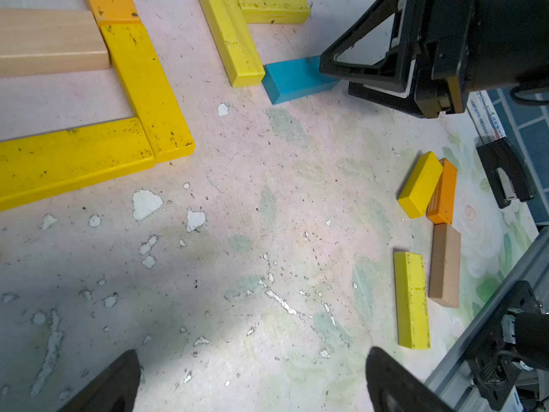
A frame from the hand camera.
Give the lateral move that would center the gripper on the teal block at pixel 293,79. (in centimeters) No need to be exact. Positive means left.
-4
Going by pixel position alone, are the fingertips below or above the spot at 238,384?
above
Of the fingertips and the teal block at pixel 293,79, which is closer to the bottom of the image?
the fingertips
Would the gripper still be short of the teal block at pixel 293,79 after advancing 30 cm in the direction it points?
no
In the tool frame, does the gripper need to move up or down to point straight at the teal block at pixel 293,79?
up
